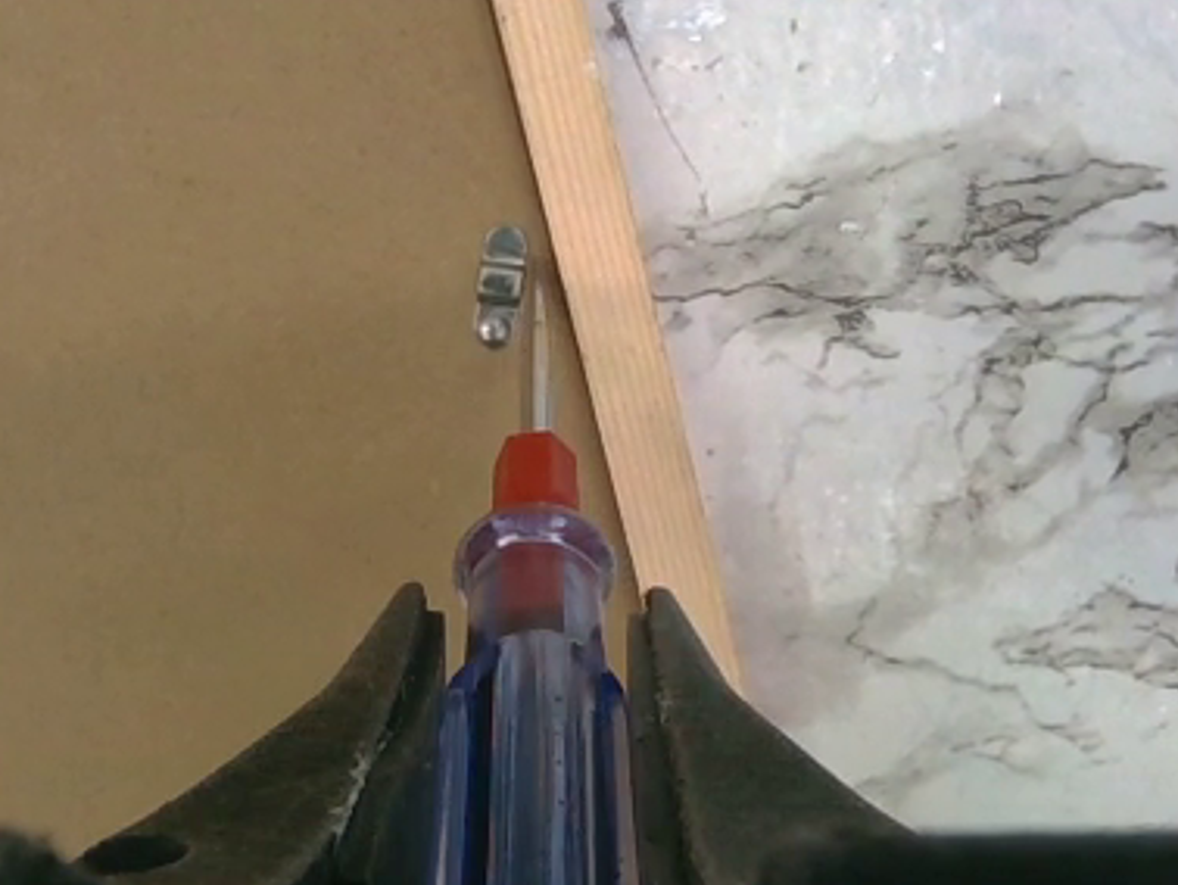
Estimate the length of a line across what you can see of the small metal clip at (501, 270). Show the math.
Actual size ≈ 2.2 cm
Edge pixels: (497, 347), (504, 226)
Apparent size = √((504 - 497)² + (347 - 226)²) = 121 px
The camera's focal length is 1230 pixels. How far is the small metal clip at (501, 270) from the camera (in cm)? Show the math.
Depth = focal length · actual size / apparent size = 1230 · 2.2 / 121 = 22.4 cm
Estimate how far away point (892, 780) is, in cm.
26.1
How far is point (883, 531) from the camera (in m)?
0.251
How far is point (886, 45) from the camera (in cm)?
23.2
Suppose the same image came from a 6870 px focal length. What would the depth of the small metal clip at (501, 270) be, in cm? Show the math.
Depth = focal length · actual size / apparent size = 6870 · 2.2 / 121 = 124.9 cm
